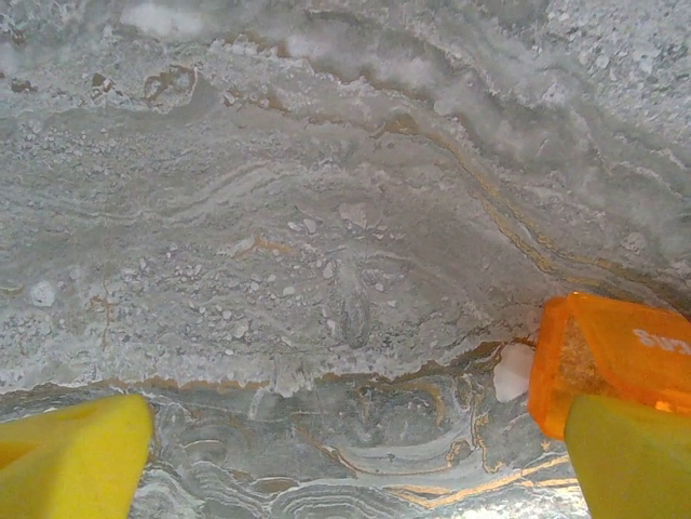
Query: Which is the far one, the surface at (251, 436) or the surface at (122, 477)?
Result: The surface at (251, 436).
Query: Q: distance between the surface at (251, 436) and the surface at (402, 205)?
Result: 9.7 centimeters.
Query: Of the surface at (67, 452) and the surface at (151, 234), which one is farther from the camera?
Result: The surface at (151, 234).
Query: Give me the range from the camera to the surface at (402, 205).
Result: 14.3 centimeters.
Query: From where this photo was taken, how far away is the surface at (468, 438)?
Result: 13.9 centimeters.
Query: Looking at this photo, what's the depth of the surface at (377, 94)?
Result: 14.5 centimeters.
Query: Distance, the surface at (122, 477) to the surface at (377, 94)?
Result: 12.9 centimeters.
